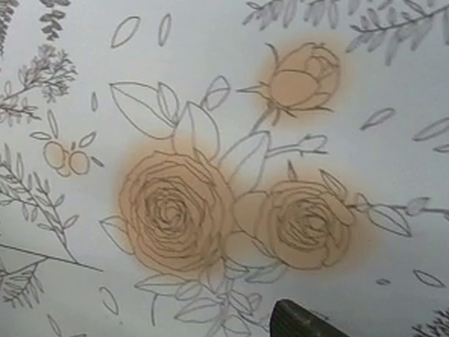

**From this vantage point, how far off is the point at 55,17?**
~19 centimeters.

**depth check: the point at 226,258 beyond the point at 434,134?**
Yes.

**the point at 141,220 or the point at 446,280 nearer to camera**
The point at 446,280.

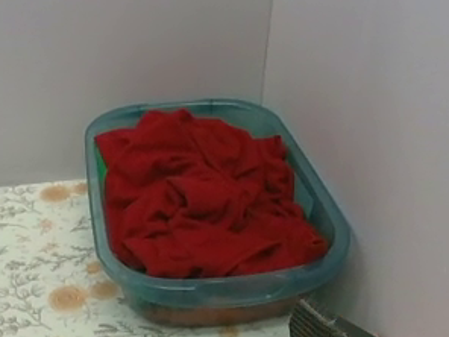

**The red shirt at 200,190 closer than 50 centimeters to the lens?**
No.

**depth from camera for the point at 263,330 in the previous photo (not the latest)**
~18 centimeters.

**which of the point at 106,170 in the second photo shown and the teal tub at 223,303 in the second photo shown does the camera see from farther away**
The point at 106,170 in the second photo shown.

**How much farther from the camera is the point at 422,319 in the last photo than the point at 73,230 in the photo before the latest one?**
29 centimeters.

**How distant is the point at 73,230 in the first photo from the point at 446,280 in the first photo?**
~12 centimeters.

